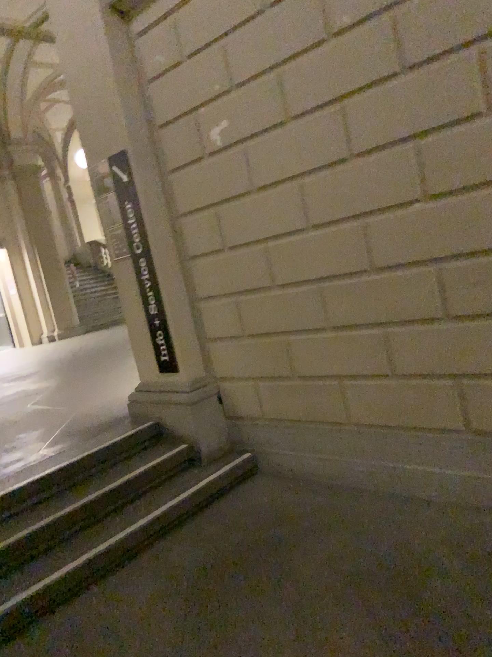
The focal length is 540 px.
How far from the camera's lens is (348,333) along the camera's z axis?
291 centimetres

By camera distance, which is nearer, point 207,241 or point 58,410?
point 207,241

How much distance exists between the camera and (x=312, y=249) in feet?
9.61

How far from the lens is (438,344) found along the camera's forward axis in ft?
8.50

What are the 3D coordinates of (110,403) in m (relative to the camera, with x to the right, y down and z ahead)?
(-1.17, 0.71, 4.75)

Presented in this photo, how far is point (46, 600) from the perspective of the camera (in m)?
2.55

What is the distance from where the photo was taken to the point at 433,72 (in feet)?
7.58

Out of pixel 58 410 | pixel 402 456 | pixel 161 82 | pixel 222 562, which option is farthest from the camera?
pixel 58 410

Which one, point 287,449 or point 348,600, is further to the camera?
point 287,449

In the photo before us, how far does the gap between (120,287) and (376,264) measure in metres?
1.94

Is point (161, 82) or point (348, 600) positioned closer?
point (348, 600)

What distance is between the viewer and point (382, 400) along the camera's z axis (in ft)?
9.43

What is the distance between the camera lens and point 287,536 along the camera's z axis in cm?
272

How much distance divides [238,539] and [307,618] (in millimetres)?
757

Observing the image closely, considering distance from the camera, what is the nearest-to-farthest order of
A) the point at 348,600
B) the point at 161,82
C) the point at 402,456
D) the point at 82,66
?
the point at 348,600
the point at 402,456
the point at 161,82
the point at 82,66

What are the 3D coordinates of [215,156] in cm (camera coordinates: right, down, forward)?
(-18, -98, 324)

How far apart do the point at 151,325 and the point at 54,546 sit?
1.53 meters

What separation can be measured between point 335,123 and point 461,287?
0.99 m

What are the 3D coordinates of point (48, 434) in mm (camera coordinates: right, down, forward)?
(-1480, 847, 4113)

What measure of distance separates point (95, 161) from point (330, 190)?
186 cm

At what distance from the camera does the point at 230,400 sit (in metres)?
3.65

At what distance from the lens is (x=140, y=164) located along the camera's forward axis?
352 centimetres

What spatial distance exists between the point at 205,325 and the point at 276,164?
1.21m
